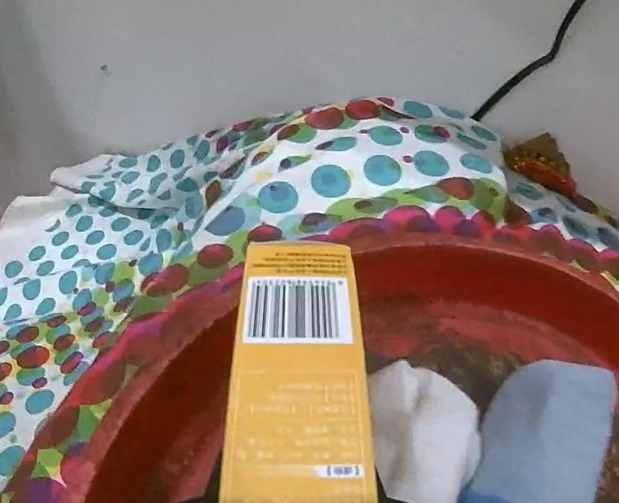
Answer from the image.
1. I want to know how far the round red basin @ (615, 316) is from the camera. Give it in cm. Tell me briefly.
In camera coordinates, the round red basin @ (615, 316) has a depth of 19.5 centimetres.
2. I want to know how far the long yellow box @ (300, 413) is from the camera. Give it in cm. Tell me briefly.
In camera coordinates, the long yellow box @ (300, 413) has a depth of 8.6 centimetres.
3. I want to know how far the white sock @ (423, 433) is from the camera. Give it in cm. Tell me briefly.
In camera coordinates, the white sock @ (423, 433) has a depth of 13.0 centimetres.
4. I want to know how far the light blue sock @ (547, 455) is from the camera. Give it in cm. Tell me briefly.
In camera coordinates, the light blue sock @ (547, 455) has a depth of 12.8 centimetres.
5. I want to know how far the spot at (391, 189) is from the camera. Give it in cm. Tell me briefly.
In camera coordinates, the spot at (391, 189) has a depth of 27.5 centimetres.
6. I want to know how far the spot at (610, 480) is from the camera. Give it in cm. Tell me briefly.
In camera coordinates, the spot at (610, 480) has a depth of 15.9 centimetres.
